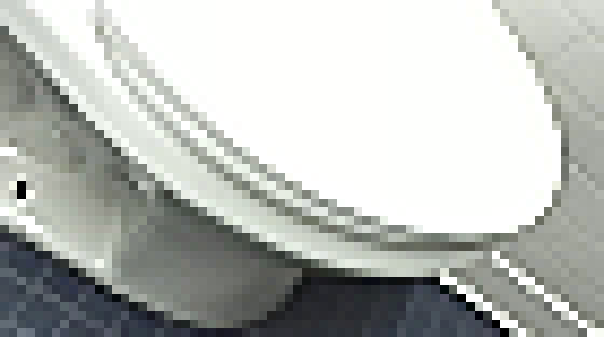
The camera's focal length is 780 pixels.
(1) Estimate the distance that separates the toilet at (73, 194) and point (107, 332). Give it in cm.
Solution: 17.8 centimeters
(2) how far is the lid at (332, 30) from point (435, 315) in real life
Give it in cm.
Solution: 69.0 centimeters
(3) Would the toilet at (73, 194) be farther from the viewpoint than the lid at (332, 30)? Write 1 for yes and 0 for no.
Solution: 1
